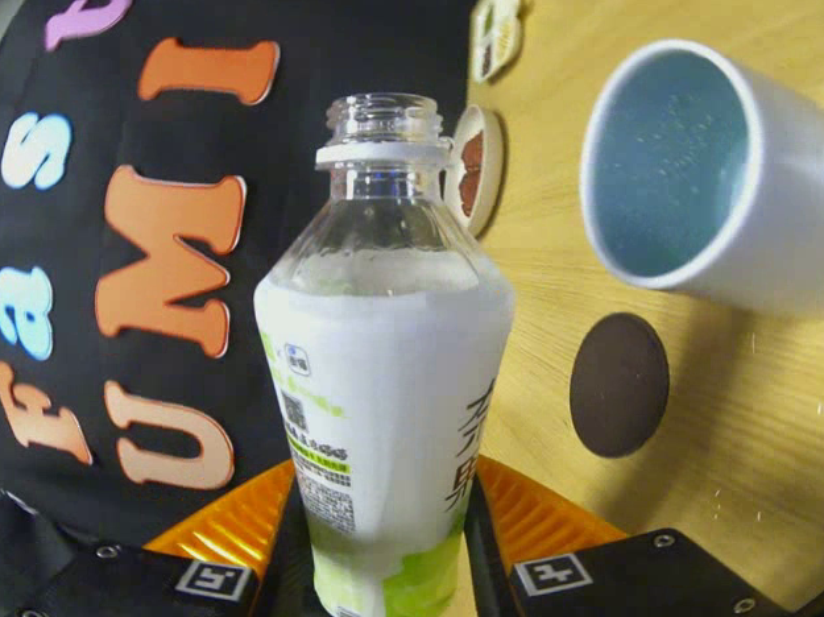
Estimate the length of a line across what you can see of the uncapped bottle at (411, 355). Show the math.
True span ≈ 5.3 cm
Edge pixels: (275, 385), (509, 335)
Span in the image = √((509 − 275)² + (385 − 335)²) = 239 px
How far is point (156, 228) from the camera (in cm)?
66.3
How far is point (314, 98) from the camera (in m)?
0.676
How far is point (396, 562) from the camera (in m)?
0.101
